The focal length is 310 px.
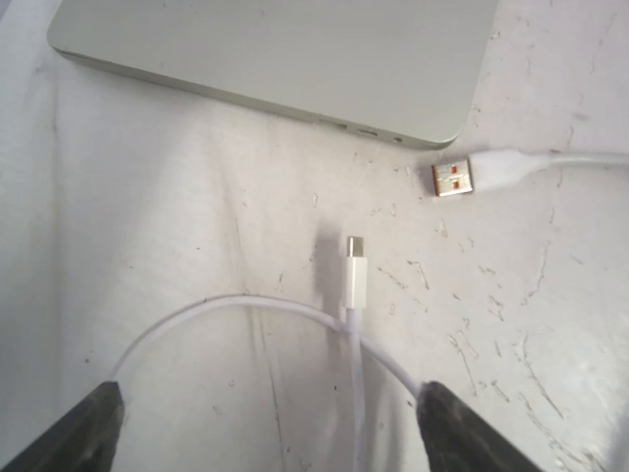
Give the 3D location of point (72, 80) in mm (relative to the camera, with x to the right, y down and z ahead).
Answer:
(-143, -86, 164)

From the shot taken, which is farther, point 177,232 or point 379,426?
point 177,232

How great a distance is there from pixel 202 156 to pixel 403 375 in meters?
0.124

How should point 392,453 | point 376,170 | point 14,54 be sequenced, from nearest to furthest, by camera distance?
point 392,453 → point 376,170 → point 14,54

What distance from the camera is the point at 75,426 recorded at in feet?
0.229

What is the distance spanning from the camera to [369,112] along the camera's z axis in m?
0.134

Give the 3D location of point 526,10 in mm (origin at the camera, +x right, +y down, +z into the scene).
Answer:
(92, -93, 146)

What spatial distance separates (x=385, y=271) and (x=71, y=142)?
0.578ft

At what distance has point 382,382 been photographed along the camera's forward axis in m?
0.121

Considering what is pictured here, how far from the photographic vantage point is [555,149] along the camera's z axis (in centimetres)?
13.3

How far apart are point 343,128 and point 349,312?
0.239ft

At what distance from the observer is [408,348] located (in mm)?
123

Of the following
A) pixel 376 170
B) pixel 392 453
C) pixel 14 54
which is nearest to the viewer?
pixel 392 453

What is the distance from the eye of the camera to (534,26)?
14.4cm

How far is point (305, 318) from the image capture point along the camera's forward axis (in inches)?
5.01

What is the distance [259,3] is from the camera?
0.149 meters

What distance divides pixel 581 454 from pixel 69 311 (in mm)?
207

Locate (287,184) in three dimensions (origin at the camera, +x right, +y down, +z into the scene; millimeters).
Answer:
(-13, -22, 139)

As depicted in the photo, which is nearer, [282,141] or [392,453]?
[392,453]

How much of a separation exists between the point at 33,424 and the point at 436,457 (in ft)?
0.544

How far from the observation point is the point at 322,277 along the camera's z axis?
0.130m

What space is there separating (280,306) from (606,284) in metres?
0.117
